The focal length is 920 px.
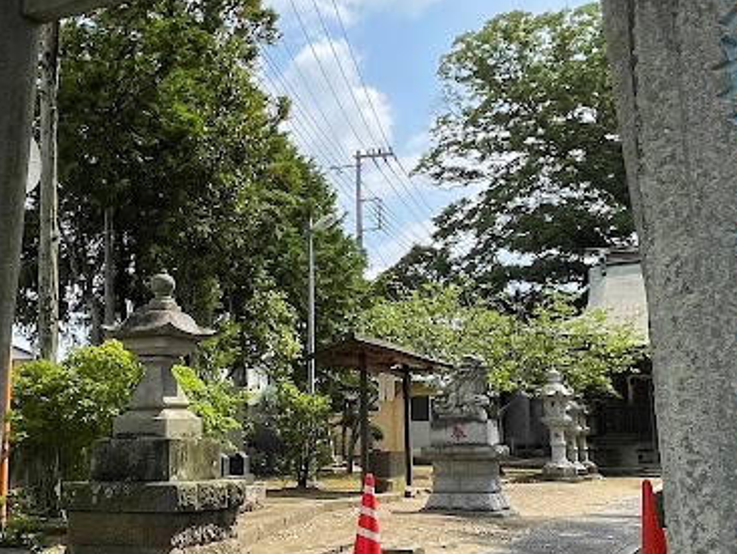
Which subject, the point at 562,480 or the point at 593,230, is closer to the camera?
the point at 562,480

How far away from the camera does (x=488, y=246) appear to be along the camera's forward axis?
108 feet

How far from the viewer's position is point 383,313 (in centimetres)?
2384

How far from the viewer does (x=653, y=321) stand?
238 centimetres

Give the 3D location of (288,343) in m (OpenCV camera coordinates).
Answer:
(-1.81, 1.48, 20.50)

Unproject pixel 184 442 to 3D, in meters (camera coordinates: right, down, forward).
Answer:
(-1.56, 1.39, 7.68)

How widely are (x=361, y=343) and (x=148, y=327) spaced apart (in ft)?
27.7

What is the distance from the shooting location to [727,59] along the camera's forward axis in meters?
2.34

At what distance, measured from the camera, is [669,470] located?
225cm

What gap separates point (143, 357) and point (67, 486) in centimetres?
125

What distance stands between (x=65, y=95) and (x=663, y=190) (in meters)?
16.4

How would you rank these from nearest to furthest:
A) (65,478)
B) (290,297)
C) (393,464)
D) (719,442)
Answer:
(719,442)
(65,478)
(393,464)
(290,297)

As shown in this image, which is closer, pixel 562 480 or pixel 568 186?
pixel 562 480

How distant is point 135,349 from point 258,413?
588 inches

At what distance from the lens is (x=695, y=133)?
2.34 meters

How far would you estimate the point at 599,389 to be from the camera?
26.7m

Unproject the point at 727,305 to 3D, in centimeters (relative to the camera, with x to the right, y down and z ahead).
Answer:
(83, 6, 224)

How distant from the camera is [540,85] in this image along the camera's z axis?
32.2 m

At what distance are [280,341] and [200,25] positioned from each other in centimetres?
716

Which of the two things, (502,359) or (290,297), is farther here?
(290,297)

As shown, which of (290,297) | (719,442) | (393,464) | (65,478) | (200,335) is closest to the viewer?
(719,442)

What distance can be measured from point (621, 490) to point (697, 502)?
63.0ft

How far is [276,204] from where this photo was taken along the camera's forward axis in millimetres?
21950
